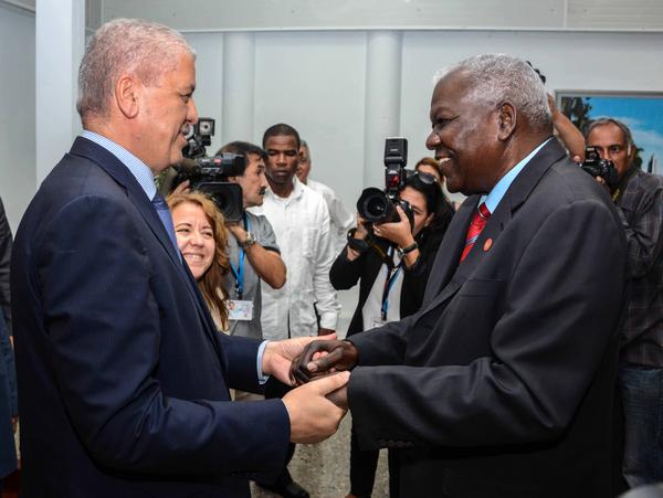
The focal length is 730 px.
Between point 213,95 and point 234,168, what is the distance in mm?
3631

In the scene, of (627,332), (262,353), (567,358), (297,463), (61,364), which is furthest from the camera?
(297,463)

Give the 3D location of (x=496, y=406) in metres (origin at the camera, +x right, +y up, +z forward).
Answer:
(0.32, -0.30, 1.42)

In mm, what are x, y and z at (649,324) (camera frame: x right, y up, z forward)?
(1376, -325, 3182)

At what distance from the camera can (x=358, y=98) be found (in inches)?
251

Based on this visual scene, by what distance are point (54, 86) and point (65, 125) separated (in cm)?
18

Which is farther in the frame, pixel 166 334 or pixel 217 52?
pixel 217 52

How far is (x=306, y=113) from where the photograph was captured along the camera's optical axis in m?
6.43

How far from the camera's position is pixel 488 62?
169cm

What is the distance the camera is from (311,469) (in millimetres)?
3984

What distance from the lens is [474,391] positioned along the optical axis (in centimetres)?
144

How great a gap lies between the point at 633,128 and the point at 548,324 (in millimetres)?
5186

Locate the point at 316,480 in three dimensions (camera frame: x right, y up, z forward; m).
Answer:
(-0.08, -1.22, 3.86)

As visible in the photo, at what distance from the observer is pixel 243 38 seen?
643cm

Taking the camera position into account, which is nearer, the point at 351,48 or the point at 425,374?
the point at 425,374

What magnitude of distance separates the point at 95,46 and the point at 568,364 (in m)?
1.08

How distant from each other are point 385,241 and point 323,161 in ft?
10.7

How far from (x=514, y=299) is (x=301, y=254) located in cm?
290

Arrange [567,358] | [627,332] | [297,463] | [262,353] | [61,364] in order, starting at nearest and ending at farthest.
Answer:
[61,364] → [567,358] → [262,353] → [627,332] → [297,463]

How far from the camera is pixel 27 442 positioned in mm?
1394

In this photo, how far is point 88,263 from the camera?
1.16m

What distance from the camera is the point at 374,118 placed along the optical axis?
20.5 feet

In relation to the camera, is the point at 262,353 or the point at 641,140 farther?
the point at 641,140
